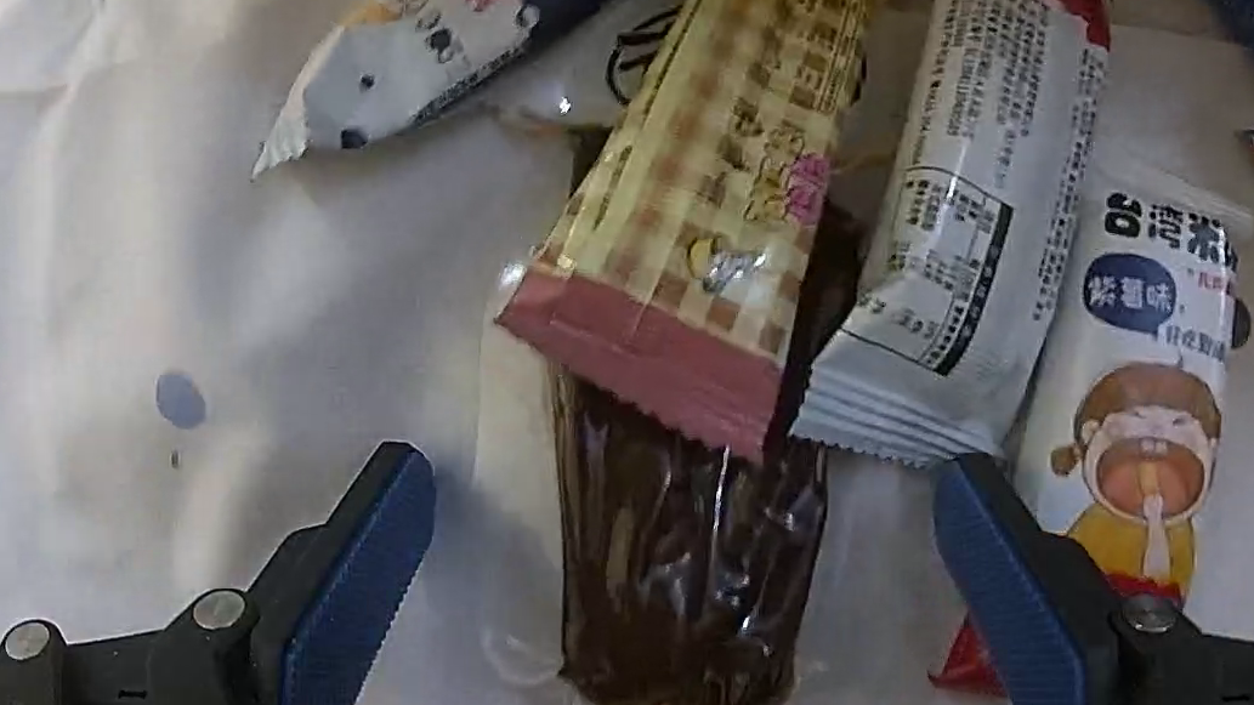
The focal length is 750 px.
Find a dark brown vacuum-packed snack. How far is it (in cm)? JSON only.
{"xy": [691, 551], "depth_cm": 9.3}
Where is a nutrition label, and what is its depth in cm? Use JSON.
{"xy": [970, 223], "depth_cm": 10.5}
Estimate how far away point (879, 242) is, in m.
0.11
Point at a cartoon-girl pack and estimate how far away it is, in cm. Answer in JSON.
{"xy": [1152, 381], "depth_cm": 10.3}
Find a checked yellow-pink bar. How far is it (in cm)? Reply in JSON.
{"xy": [715, 175], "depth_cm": 9.7}
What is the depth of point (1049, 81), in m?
0.11
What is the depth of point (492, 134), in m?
0.12
